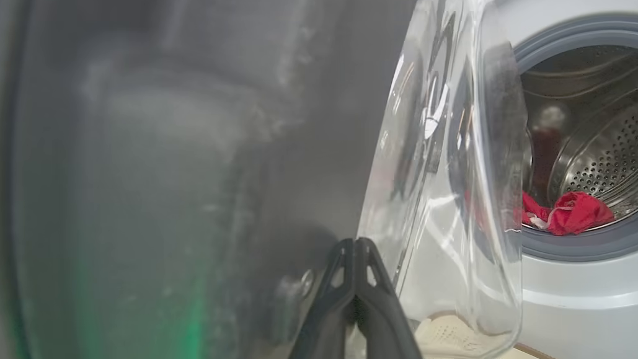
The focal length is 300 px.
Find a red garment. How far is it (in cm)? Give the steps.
Location: (581, 212)
Opposite edges: (568, 193), (568, 233)
Size in the image = 233 - 193 = 40 px
Real size ≈ 6.9 cm
Distance from the camera = focal length · real size / size in the image = 300 · 6.9 / 40 = 51.8 cm
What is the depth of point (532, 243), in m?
0.486
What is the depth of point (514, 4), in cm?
36.6
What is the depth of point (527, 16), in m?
0.365
